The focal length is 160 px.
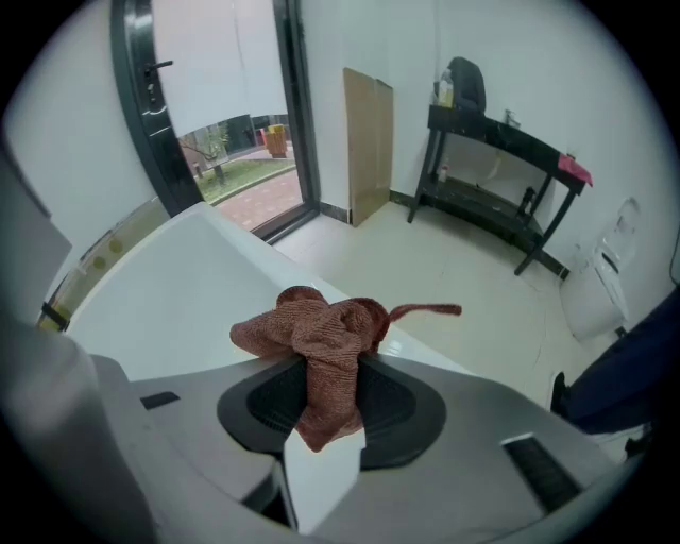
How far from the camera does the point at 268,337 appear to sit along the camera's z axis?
10.1 centimetres

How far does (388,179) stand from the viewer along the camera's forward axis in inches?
49.28

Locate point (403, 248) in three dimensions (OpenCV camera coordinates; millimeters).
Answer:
(442, -152, 1006)

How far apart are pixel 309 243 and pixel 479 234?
1.413m

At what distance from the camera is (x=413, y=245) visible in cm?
101.5

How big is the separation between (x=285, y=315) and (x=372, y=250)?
3.142 feet

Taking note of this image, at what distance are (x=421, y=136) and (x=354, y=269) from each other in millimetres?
1172

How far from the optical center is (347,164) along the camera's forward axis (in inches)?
34.65

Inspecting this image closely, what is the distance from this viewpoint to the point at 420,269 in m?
0.886

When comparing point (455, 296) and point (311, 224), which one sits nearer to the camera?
point (455, 296)

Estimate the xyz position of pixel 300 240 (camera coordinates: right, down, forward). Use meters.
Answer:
(-0.253, -0.215, 1.103)

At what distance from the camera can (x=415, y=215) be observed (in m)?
1.259

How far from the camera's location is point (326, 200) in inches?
46.45

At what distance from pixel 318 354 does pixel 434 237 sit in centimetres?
125.6

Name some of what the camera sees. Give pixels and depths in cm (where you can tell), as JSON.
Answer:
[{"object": "black metal table", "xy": [500, 143]}, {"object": "dark-framed glass door", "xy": [223, 139]}, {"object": "brown board", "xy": [366, 139], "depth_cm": 84.5}]

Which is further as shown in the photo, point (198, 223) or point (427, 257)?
point (427, 257)

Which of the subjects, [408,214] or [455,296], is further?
[408,214]

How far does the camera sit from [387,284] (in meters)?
0.838
